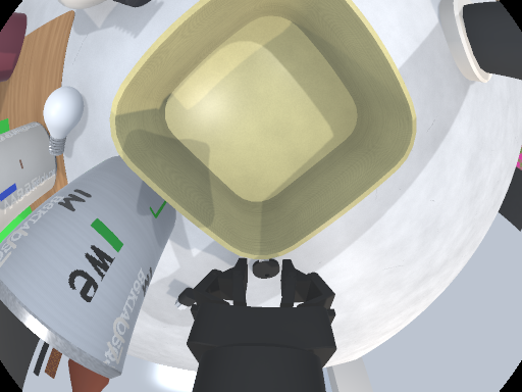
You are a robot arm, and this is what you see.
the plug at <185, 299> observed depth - 6.2 inches
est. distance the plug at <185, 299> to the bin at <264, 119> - 6.7 inches
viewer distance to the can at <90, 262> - 1.7 inches
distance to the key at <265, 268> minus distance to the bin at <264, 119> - 2.2 inches
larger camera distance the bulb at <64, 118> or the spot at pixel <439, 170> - The spot at pixel <439, 170>
